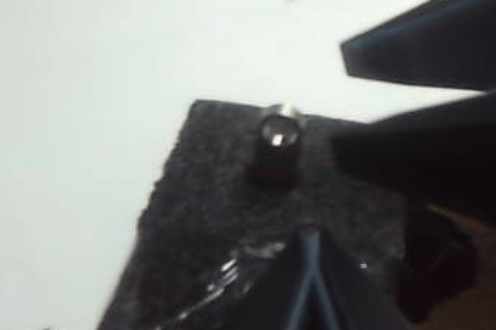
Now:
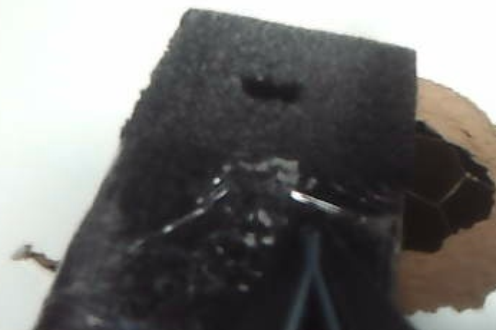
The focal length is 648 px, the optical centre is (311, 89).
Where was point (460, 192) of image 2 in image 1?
[447, 260]
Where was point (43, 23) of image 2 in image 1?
[55, 109]
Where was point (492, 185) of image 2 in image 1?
[476, 253]
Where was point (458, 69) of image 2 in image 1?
hidden
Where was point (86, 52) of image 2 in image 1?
[95, 136]
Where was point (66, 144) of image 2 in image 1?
[79, 229]
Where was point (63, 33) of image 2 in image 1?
[74, 118]
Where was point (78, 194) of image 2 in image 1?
[90, 278]
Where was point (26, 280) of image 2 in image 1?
out of view
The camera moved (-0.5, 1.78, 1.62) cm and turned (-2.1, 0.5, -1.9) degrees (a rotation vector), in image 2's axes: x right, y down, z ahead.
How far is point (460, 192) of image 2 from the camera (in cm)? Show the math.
Match in image 1: (447, 260)
Lens distortion: small
With the camera's turn undone = (447, 260) rotated by (2.1, -0.5, 1.9) degrees = (435, 239)
Disparity in y = 239 - 192 = 47 px
Pixels from centre = 239 - 89 = 150 px
Depth = (focal length * move down - pixels from centre * move ahead) / disparity = (648 * 1.78 - 150 * 1.62) / 47 = (1153.44 - 243) / 47 = 910.44 / 47 = 19.4 cm
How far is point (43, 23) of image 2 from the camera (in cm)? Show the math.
Match in image 1: (55, 109)
Lens distortion: small
With the camera's turn undone = (55, 109) rotated by (2.1, -0.5, 1.9) degrees = (48, 77)
Disparity in y = 77 - 23 = 54 px
Pixels from centre = 77 - 89 = -12 px
Depth = (focal length * move down - pixels from centre * move ahead) / disparity = (648 * 1.78 - (-12) * 1.62) / 54 = (1153.44 - (-19.44)) / 54 = 1172.88 / 54 = 21.7 cm
